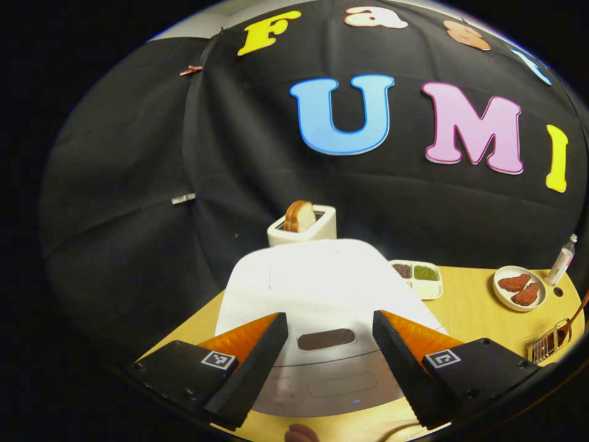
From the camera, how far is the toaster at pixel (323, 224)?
~47.4 cm.
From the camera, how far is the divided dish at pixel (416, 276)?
~44.9 cm.
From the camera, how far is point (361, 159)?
~51.3 cm.
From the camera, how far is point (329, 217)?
~49.9 cm.
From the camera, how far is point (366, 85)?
~40.9 cm.
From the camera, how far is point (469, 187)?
~37.5 cm.
